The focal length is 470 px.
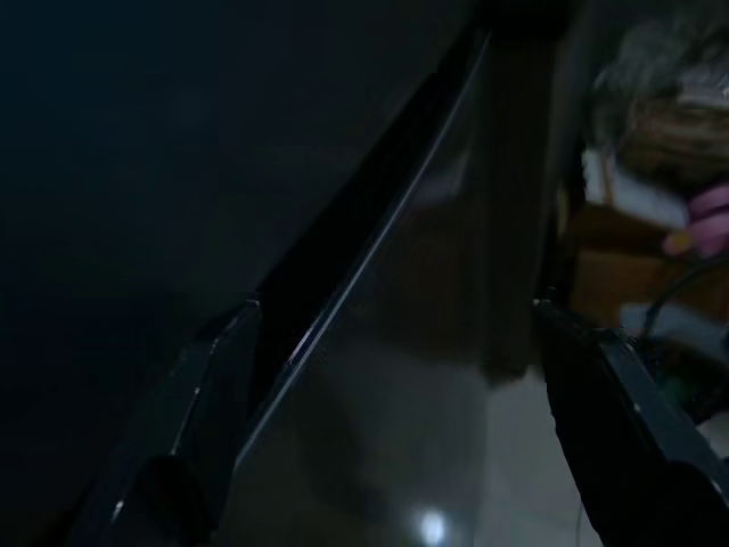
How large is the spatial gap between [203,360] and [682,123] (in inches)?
40.36

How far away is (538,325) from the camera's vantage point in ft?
0.336

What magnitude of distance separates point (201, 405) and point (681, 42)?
1115 millimetres

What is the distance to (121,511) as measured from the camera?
0.194ft

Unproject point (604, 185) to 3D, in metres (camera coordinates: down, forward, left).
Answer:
(-0.168, 0.888, -0.453)

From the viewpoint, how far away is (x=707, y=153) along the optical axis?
841 millimetres

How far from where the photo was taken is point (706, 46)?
869 mm

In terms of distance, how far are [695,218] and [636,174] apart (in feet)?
0.459

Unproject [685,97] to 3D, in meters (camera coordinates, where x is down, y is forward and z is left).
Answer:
(-0.323, 0.850, -0.583)

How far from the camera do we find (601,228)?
89.1cm

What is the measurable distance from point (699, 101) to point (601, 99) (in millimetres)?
165

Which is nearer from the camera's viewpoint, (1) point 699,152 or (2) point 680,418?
(2) point 680,418

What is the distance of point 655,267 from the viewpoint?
86.1 cm

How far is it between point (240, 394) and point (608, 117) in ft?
3.355

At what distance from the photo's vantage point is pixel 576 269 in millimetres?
928

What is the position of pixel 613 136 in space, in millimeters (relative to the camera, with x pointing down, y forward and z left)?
(-270, 916, -485)

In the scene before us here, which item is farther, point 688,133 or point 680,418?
point 688,133

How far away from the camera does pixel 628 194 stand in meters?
0.881

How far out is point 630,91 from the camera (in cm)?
90.8

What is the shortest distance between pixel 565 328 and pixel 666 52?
1057 millimetres
